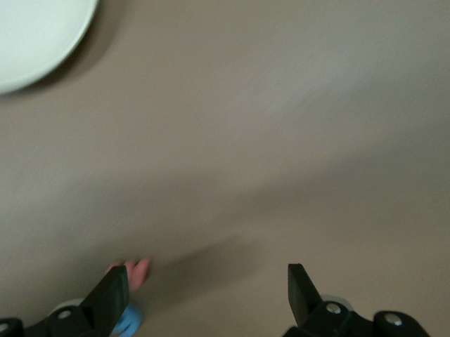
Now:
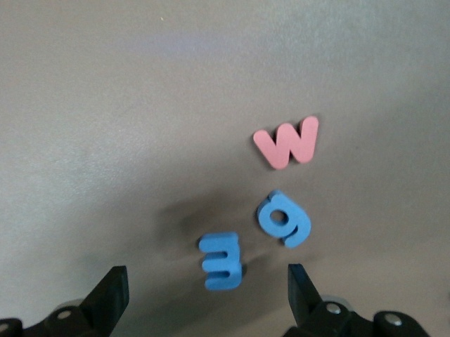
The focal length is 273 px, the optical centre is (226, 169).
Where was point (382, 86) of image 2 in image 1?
[182, 253]
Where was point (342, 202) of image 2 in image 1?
[157, 316]
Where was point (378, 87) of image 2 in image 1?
[180, 253]
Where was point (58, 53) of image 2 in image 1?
out of view
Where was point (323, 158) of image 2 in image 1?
[147, 288]
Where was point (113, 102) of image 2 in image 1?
[18, 237]
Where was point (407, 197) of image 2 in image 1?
[196, 318]
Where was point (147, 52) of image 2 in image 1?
[46, 212]
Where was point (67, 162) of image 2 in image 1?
out of view
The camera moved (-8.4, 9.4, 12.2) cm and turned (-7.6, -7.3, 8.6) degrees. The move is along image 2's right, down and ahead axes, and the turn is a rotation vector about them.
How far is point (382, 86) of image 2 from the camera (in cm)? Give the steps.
Match in image 1: (182, 253)
Lens distortion: small
Corrected for the turn = (182, 253) rotated by (7.6, 7.3, -8.6) degrees = (228, 217)
Disparity in x = 228 − 382 = -154 px
Pixels from centre = 228 − 226 = 2 px
Depth = (focal length × move right − pixels from centre × move ahead) ÷ disparity = (273 × (-8.4) − 2 × 12.2) ÷ (-154) = (-2293.2 − 24.4) ÷ (-154) = -2317.6 ÷ (-154) = 15.0 cm
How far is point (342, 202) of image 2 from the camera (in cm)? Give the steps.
Match in image 1: (157, 316)
Lens distortion: small
Corrected for the turn = (157, 316) rotated by (7.6, 7.3, -8.6) degrees = (214, 275)
Disparity in x = 214 − 342 = -128 px
Pixels from centre = 214 − 226 = -12 px
Depth = (focal length × move right − pixels from centre × move ahead) ÷ disparity = (273 × (-8.4) − (-12) × 12.2) ÷ (-128) = (-2293.2 − (-146.4)) ÷ (-128) = -2146.8 ÷ (-128) = 16.8 cm
